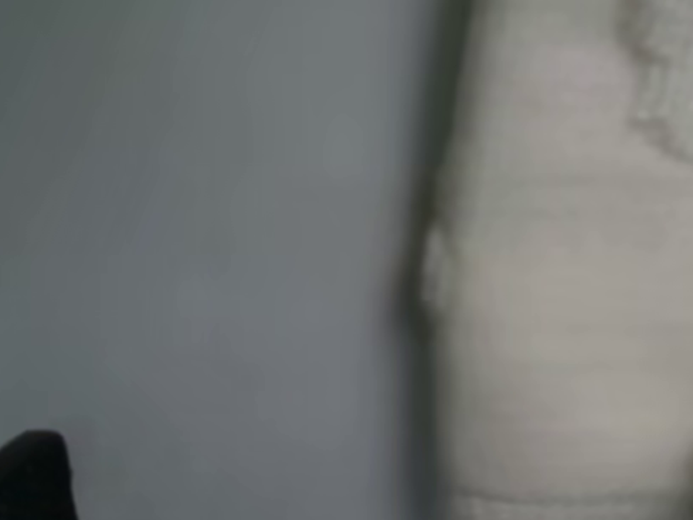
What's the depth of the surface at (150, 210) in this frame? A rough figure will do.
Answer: 12 centimeters
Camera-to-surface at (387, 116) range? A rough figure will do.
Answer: 11 centimeters
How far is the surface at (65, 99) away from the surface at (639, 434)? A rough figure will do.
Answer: 9 centimeters
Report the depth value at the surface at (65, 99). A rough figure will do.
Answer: 11 centimeters
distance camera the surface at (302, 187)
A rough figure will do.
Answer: 12 centimeters
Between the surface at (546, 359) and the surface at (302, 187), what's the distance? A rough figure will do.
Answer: 4 centimeters
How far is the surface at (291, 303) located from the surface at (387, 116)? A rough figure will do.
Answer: 3 centimeters
